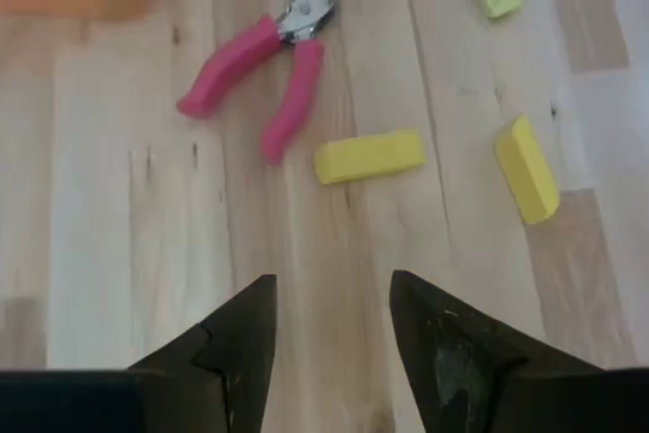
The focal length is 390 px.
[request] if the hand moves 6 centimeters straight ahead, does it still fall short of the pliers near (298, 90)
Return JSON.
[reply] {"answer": true}
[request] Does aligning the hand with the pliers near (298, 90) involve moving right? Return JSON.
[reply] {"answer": false}
